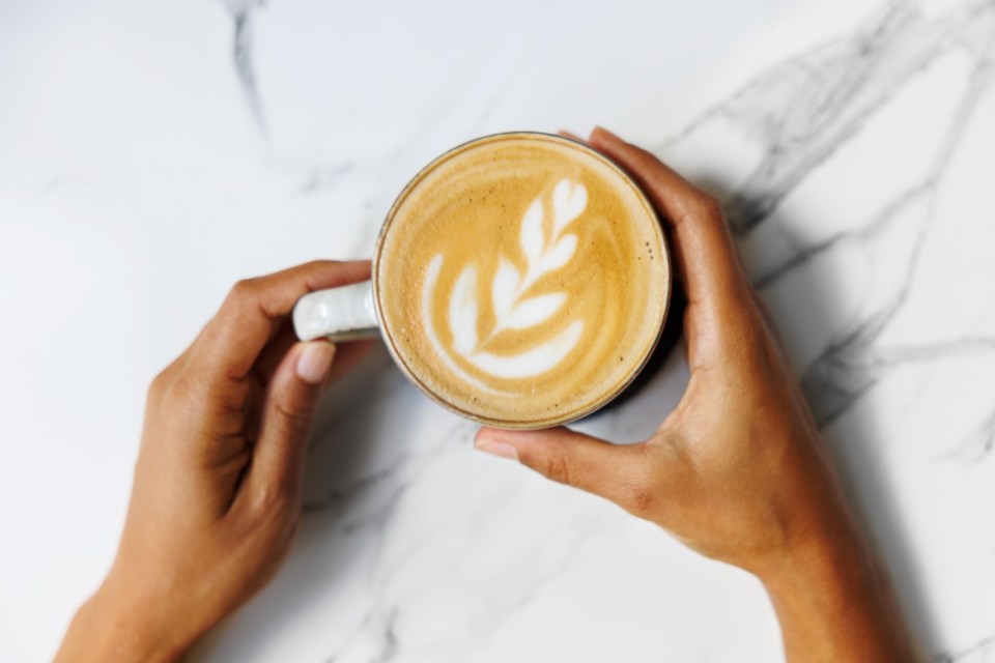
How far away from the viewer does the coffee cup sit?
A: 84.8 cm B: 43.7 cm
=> B
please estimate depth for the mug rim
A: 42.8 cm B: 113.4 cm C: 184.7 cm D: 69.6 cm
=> A
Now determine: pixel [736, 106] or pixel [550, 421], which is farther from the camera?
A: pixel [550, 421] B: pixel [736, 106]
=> B
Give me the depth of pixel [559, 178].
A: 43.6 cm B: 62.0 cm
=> A
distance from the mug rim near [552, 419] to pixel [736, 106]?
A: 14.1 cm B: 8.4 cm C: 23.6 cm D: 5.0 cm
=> A
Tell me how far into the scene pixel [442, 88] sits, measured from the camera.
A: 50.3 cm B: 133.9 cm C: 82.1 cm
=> A
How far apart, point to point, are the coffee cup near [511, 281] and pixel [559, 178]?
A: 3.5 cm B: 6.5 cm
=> A
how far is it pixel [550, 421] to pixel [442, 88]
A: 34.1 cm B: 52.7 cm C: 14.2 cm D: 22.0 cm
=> C
